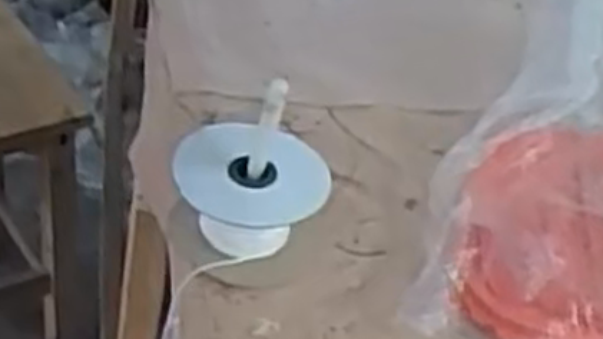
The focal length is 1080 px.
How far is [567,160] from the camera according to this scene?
743 millimetres

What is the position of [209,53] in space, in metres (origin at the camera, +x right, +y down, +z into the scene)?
(-0.067, -0.085, 0.783)

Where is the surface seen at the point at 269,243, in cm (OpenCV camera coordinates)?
(-1.9, 4.4, 63.6)

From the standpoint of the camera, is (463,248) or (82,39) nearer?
(463,248)

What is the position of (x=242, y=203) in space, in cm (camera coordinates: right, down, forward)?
(-3.4, 2.0, 61.4)

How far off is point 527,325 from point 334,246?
0.400ft

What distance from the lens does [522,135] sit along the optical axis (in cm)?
72.6

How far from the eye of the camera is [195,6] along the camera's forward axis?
0.872 meters

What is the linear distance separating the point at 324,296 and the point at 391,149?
0.159m

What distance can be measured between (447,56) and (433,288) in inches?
12.47

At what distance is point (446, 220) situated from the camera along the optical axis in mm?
656

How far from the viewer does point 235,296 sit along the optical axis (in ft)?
2.033

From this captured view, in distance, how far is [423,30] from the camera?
0.930 metres

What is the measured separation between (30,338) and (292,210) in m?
1.030

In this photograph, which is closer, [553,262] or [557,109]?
[553,262]

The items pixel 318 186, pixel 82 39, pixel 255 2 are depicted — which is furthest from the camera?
pixel 82 39

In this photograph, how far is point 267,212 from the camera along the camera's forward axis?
61.2cm

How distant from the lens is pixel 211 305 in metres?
0.616

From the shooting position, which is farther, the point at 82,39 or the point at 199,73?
the point at 82,39

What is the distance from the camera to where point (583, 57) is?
74.1 cm

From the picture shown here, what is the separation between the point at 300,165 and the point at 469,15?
357mm

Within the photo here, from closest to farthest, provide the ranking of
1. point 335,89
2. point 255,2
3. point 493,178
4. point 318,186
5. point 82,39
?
point 318,186 → point 493,178 → point 335,89 → point 255,2 → point 82,39

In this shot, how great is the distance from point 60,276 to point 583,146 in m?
0.827
